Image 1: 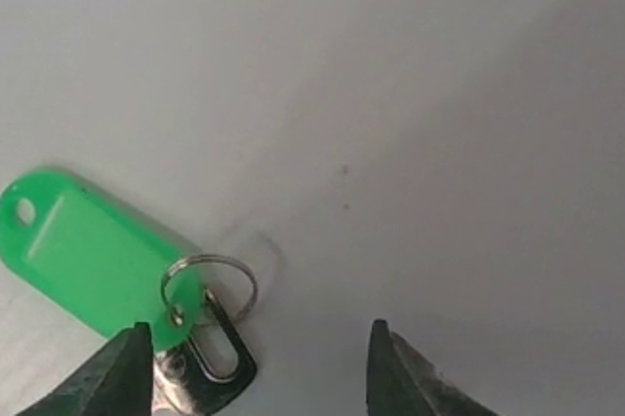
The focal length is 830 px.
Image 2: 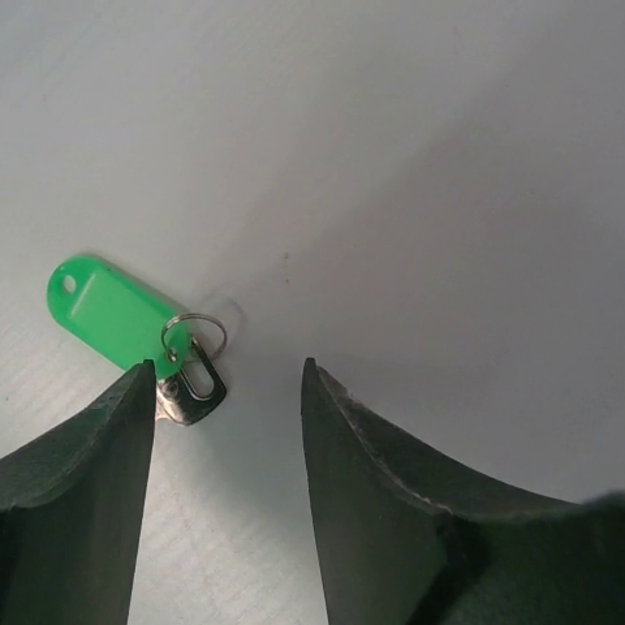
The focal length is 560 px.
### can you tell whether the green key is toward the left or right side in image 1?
left

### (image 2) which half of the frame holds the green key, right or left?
left

